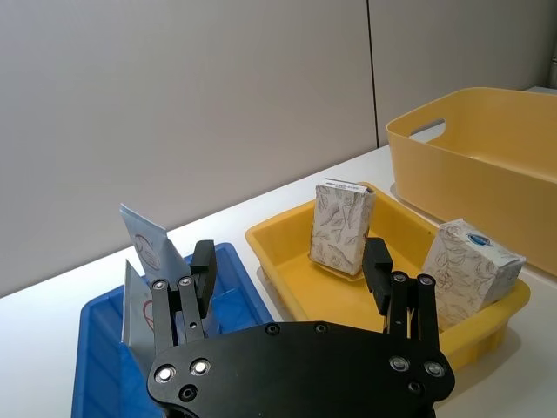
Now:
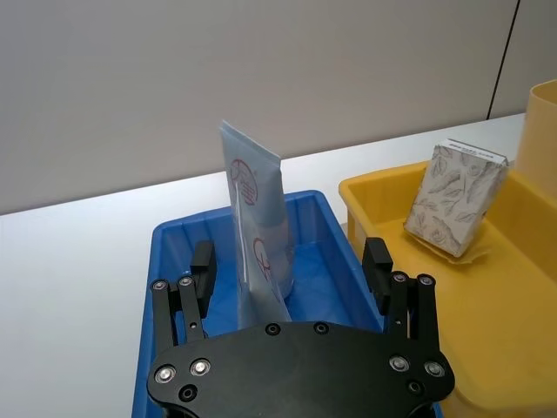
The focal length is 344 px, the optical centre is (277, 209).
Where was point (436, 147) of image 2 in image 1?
[316, 187]
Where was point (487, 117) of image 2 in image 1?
[378, 146]
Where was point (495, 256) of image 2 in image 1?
hidden
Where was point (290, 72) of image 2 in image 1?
[194, 139]
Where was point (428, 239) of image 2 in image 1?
[329, 264]
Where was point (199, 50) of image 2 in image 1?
[105, 134]
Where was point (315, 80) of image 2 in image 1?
[219, 141]
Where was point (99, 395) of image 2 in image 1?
out of view
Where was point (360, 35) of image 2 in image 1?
[249, 98]
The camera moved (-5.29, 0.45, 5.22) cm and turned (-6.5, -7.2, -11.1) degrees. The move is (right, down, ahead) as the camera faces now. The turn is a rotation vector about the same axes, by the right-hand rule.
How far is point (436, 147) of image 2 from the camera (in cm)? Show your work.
Match in image 1: (316, 187)
Lens distortion: small
Without the rotation = (316, 187) rotated by (6.5, 7.2, 11.1) degrees = (369, 159)
Shift in x = 369 - 436 = -67 px
Pixels from centre = 369 - 277 = 92 px
Depth = (focal length * move right - pixels from centre * move ahead) / shift = (344 * (-5.29) - 92 * 5.22) / (-67) = (-1819.76 - 480.24) / (-67) = -2300 / (-67) = 34.3 cm
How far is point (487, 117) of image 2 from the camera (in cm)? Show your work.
Match in image 1: (378, 146)
Lens distortion: small
Without the rotation = (378, 146) rotated by (6.5, 7.2, 11.1) degrees = (445, 127)
Shift in x = 445 - 487 = -42 px
Pixels from centre = 445 - 277 = 168 px
Depth = (focal length * move right - pixels from centre * move ahead) / shift = (344 * (-5.29) - 168 * 5.22) / (-42) = (-1819.76 - 876.96) / (-42) = -2696.72 / (-42) = 64.2 cm
